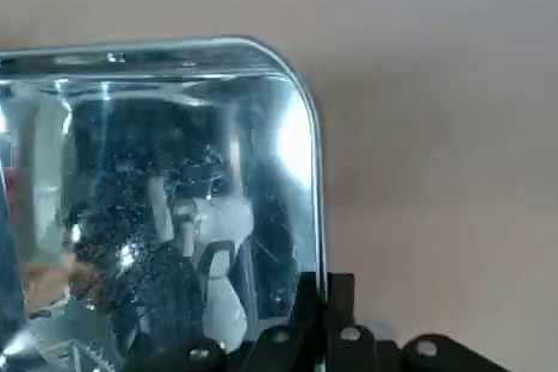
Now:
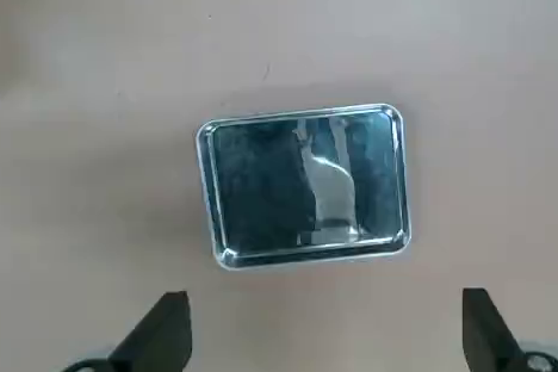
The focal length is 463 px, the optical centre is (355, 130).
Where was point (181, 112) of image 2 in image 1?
hidden
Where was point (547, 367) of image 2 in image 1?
on the gripper
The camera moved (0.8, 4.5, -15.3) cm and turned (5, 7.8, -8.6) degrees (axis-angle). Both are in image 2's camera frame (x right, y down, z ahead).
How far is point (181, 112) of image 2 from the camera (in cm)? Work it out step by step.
In image 1: hidden, so can't triangulate
Depth: about 60.0 cm
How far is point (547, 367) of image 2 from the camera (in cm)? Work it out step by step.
In image 1: it moves with the camera, so can't triangulate
Depth: about 9.3 cm
